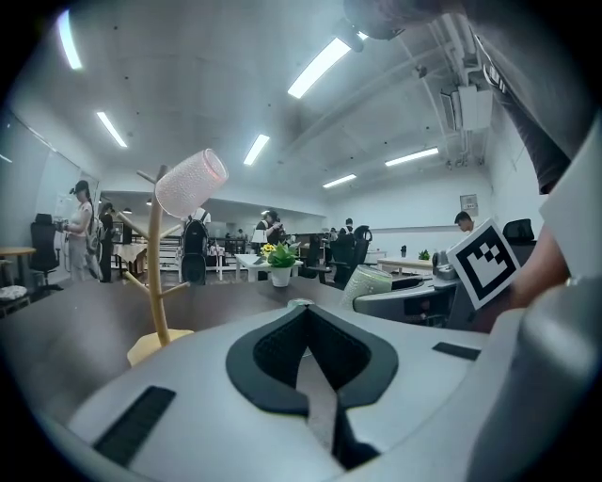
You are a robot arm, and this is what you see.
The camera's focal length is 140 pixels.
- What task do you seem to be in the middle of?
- It looks like hanging cups on a wooden rack.
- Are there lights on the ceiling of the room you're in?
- Yes, there are several long bright lights on the ceiling.
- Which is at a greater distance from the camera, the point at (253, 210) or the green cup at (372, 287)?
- The point at (253, 210)
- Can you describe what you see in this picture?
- A gripper is in front of a dark table with a wooden rack holding a pink cup, a greenish cup lying tilted and a potted plant, in a large office-like room with several people in the background.
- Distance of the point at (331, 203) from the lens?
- Roughly 6.00m
